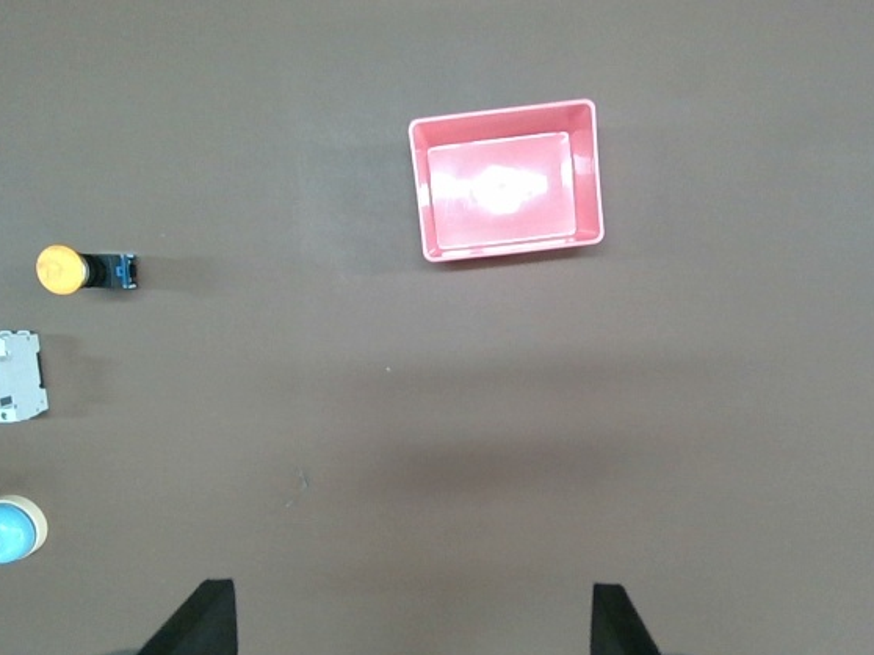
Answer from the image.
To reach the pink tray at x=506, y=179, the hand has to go right.
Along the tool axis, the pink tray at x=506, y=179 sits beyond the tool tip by 0.398 meters.
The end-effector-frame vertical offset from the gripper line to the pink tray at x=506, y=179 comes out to 0.192 meters up.
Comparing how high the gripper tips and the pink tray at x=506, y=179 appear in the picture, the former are lower.
